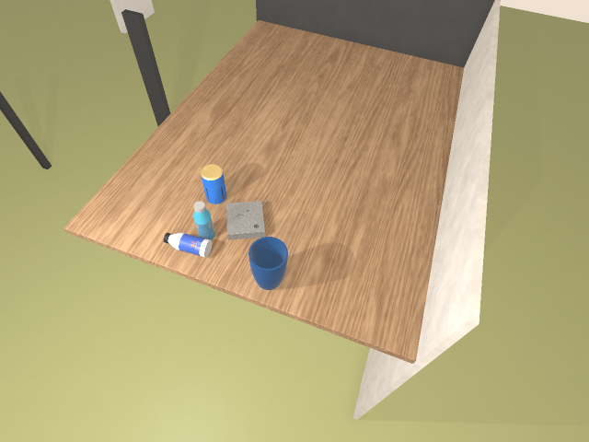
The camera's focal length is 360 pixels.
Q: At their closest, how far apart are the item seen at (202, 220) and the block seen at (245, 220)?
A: Around 3.9cm
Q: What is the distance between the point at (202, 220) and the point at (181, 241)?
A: Around 8.9cm
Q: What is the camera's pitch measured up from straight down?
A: Around 36 degrees
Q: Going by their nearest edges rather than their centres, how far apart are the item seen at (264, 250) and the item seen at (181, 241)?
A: Around 14.6cm
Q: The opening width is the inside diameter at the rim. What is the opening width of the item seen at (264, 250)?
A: Around 8.9cm
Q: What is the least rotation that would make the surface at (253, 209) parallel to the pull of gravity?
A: Around 89 degrees
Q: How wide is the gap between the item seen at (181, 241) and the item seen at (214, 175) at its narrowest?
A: Around 14.5cm
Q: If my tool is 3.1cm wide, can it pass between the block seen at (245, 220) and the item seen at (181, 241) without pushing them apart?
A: Yes
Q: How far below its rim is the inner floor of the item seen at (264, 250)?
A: Around 13.5cm
